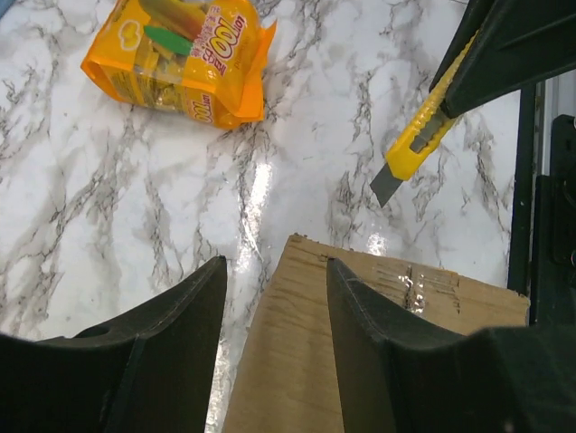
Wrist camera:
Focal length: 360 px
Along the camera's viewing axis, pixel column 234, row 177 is 406 mm out.
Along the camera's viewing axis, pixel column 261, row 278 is 379 mm out.
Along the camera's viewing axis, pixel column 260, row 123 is 425 mm out.
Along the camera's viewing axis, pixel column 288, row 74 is 445 mm out.
